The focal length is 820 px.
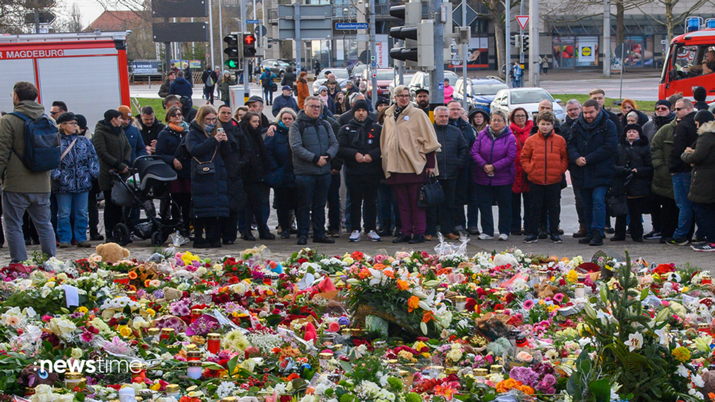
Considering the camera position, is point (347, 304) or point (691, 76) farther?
point (691, 76)

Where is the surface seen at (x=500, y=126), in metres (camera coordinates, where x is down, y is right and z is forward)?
(-1.04, 2.00, 11.42)

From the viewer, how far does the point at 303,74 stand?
89.1 feet

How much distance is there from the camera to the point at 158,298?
650 centimetres

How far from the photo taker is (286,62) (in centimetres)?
6656

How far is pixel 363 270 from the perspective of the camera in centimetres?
568

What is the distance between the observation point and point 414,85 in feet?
101

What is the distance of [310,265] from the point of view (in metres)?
7.50

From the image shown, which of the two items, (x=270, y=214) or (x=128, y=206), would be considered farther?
(x=270, y=214)

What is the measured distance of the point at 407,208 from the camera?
37.0ft

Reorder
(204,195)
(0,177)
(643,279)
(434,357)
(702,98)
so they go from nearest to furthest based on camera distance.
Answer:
(434,357), (643,279), (0,177), (204,195), (702,98)

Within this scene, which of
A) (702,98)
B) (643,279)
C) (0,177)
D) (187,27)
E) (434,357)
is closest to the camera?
(434,357)

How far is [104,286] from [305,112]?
5252 millimetres

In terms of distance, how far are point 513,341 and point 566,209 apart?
952 centimetres

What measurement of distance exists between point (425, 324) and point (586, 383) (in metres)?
1.43

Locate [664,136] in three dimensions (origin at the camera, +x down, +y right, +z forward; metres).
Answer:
(-0.86, 4.09, 10.90)

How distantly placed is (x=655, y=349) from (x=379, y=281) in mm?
1845

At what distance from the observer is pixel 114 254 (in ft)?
26.0

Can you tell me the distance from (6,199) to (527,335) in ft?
20.3

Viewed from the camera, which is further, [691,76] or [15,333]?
[691,76]

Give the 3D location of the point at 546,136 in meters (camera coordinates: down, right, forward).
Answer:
(-0.88, 2.57, 11.12)

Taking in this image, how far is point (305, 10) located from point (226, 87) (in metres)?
4.09

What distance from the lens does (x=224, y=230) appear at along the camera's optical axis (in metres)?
11.2
